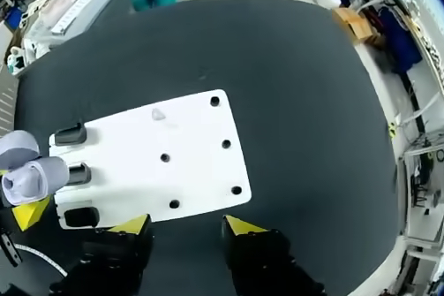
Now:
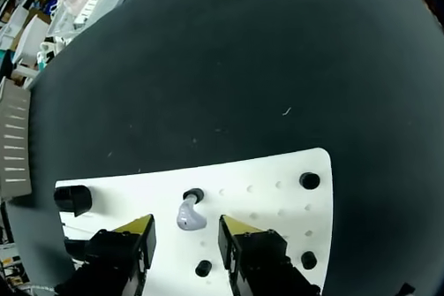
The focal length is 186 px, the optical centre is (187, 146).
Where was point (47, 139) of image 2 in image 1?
[39, 109]
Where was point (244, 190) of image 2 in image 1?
[182, 109]
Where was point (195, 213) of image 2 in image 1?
[160, 111]
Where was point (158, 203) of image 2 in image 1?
[135, 124]
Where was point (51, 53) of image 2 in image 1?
[20, 58]
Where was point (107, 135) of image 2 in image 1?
[99, 96]
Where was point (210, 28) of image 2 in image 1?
[165, 40]
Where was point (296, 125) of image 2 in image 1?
[207, 81]
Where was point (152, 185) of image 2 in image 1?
[132, 115]
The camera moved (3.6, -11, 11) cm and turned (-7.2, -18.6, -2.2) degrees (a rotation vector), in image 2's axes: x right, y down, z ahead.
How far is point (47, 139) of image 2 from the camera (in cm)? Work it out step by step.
In image 1: (39, 109)
Lens distortion: too large to triangulate
Depth ≈ 23.5 cm
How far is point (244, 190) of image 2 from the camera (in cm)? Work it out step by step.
In image 1: (182, 109)
Lens distortion: small
With the camera's turn undone = (182, 109) rotated by (7.2, 18.6, 2.2) degrees = (247, 82)
Shift in y = 82 - 190 = -108 px
Pixels from centre = 82 - 146 = -64 px
Depth = (focal length × move down - pixels from centre × move ahead) / shift = (186 × (-11) - (-64) × 11) / (-108) = (-2046 - (-704)) / (-108) = -1342 / (-108) = 12.4 cm
